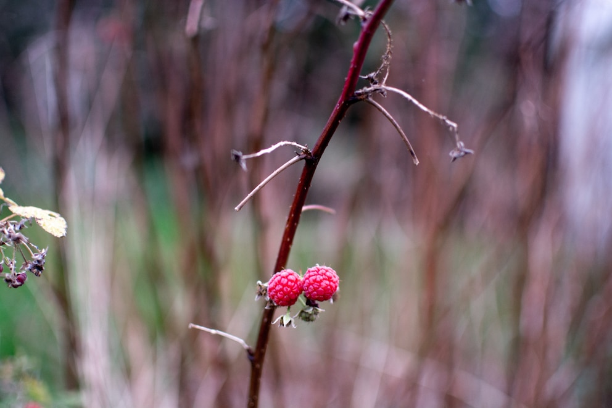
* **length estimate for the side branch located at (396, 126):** 3.4 centimetres
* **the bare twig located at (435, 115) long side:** 5.4 centimetres
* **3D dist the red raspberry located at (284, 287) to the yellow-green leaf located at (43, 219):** 11.0 centimetres
